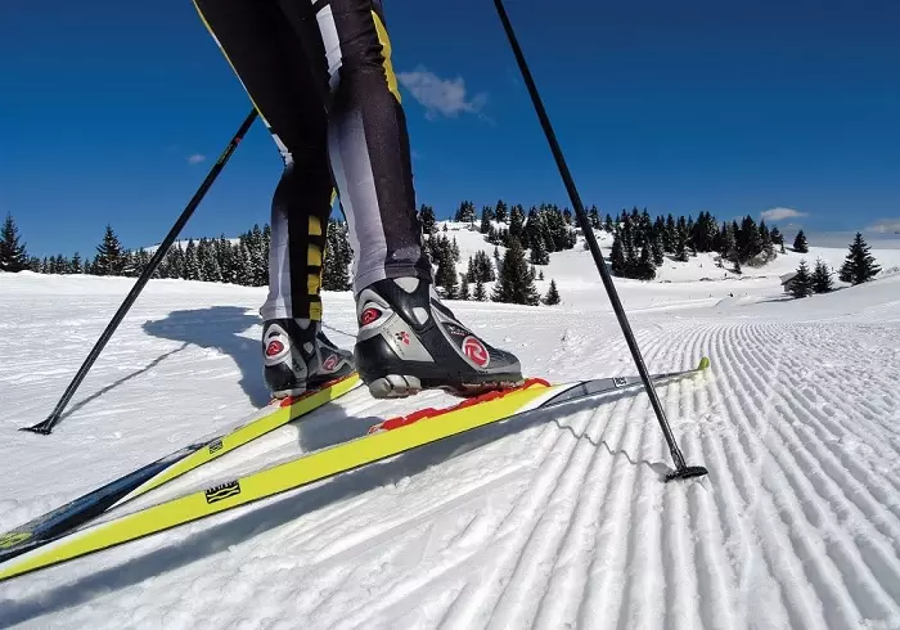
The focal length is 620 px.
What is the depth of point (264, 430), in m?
1.230
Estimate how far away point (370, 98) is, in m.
0.918
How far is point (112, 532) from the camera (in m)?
0.651
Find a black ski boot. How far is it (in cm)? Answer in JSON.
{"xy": [423, 345], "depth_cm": 91.9}
